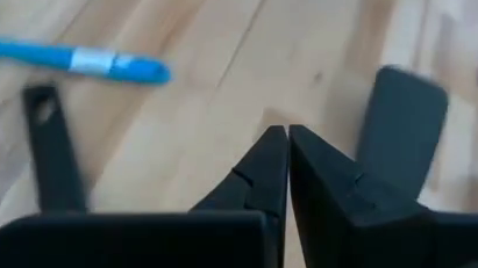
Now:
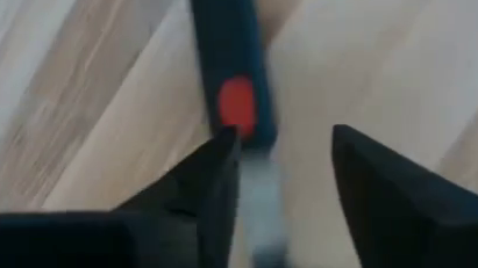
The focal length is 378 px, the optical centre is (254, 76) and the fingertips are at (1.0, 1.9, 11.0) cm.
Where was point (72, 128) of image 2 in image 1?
out of view
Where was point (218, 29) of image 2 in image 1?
[54, 185]
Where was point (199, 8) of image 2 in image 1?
[41, 175]
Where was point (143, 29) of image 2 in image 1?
out of view
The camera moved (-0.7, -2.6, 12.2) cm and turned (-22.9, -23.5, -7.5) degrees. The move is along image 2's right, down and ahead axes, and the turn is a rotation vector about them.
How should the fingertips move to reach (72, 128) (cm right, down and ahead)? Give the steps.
In image 1: out of view, so can't triangulate
Depth by eye ≈ 16.2 cm
Right of the camera = (x - centre x) * depth / focal length = (72 - 254) * 16.2 / 378 = -7.8 cm
Down from the camera = (y - centre y) * depth / focal length = (128 - 76) * 16.2 / 378 = 2.2 cm
From the fingertips = (right, down, depth) - fingertips = (-7.8, 2.2, 16.2) - (1.0, 1.9, 11.0) = (-8.8, 0.3, 5.2) cm
Between the fingers? no
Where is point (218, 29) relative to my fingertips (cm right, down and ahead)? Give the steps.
In image 1: (54, 185)
Lens distortion: small, but the parallax is too slight for a reliable depth
Depth by eye ≈ 13.9 cm
Right of the camera = (x - centre x) * depth / focal length = (218 - 254) * 13.9 / 378 = -1.3 cm
Down from the camera = (y - centre y) * depth / focal length = (29 - 76) * 13.9 / 378 = -1.7 cm
From the fingertips = (right, down, depth) - fingertips = (-1.3, -1.7, 13.9) - (1.0, 1.9, 11.0) = (-2.3, -3.6, 2.9) cm
Between the fingers? no
